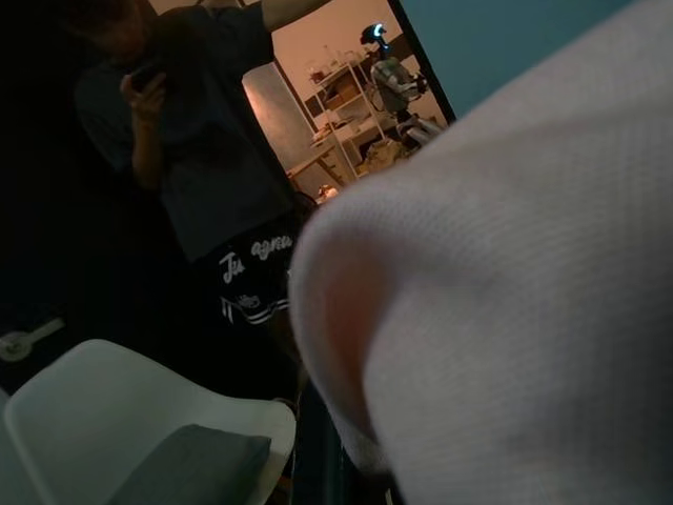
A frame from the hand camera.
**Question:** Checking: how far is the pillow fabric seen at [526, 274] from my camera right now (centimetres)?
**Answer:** The camera is 6.3 centimetres from the pillow fabric seen at [526, 274].

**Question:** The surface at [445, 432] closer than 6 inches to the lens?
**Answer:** yes

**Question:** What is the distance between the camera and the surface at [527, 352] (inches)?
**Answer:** About 2.5 inches.

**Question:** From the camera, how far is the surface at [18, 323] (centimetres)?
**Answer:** Close to 97.1 centimetres.

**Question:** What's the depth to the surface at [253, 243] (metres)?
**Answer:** Approximately 1.177 metres.

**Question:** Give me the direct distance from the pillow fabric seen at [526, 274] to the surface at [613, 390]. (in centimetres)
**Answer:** About 1.9 centimetres.

